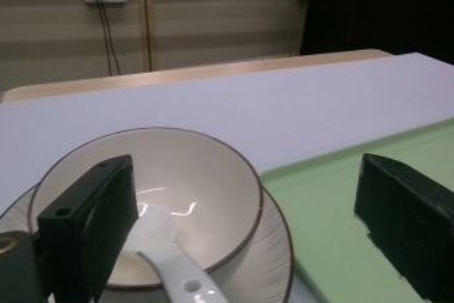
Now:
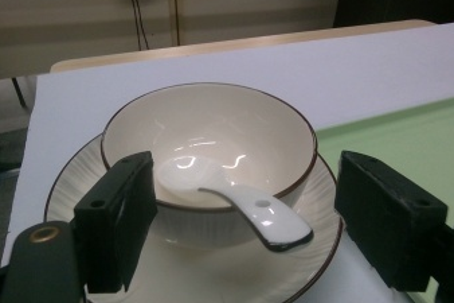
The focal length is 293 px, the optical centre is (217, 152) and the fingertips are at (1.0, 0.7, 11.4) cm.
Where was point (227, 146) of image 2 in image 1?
[179, 192]
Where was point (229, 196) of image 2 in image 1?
[161, 271]
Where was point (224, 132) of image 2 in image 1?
[178, 178]
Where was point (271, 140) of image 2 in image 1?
[222, 188]
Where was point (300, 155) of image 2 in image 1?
[247, 208]
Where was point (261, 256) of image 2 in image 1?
out of view
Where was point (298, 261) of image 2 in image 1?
out of view
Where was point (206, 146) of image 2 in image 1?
[158, 191]
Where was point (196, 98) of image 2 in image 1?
[148, 143]
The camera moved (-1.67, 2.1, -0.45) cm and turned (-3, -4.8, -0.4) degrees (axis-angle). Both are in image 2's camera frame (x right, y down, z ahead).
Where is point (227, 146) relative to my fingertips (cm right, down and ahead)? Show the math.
In image 1: (179, 192)
Lens distortion: small
With the camera's turn undone = (179, 192) rotated by (3, 4.8, 0.4) degrees = (204, 176)
Disparity in y = 176 - 146 = 30 px
Pixels from centre = 176 - 152 = 24 px
Depth = (focal length * move down - pixels from centre * move ahead) / disparity = (293 * 2.1 - 24 * (-0.45)) / 30 = (615.3 - (-10.8)) / 30 = 626.1 / 30 = 20.9 cm
Right of the camera = (x - centre x) * depth / focal length = (227 - 217) * 20.9 / 293 = 0.7 cm
Down from the camera = (y - centre y) * depth / focal length = (146 - 152) * 20.9 / 293 = -0.4 cm
Offset = (right, down, depth) - fingertips = (0.7, -0.4, 20.9) - (1.0, 0.7, 11.4) = (-0.3, -1.1, 9.5) cm
Would the fingertips close on that exact spot? no
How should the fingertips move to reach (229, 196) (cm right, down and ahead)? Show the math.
In image 1: (161, 271)
Lens distortion: small
With the camera's turn undone = (161, 271) rotated by (3, 4.8, 0.4) degrees = (186, 252)
Disparity in y = 252 - 196 = 56 px
Pixels from centre = 252 - 152 = 100 px
Depth = (focal length * move down - pixels from centre * move ahead) / disparity = (293 * 2.1 - 100 * (-0.45)) / 56 = (615.3 - (-45)) / 56 = 660.3 / 56 = 11.8 cm
Right of the camera = (x - centre x) * depth / focal length = (229 - 217) * 11.8 / 293 = 0.5 cm
Down from the camera = (y - centre y) * depth / focal length = (196 - 152) * 11.8 / 293 = 1.8 cm
Offset = (right, down, depth) - fingertips = (0.5, 1.8, 11.8) - (1.0, 0.7, 11.4) = (-0.5, 1.1, 0.4) cm
Would the fingertips close on that exact spot? maybe
